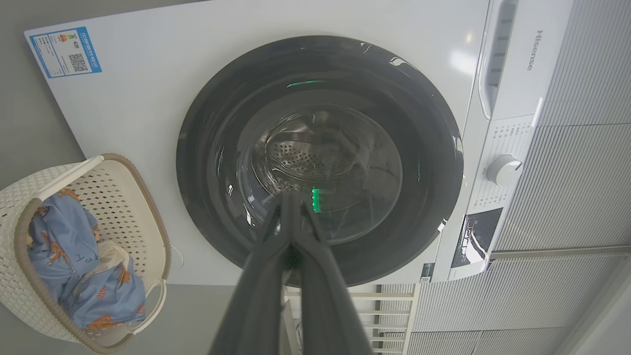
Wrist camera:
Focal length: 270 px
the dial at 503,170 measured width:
47 millimetres
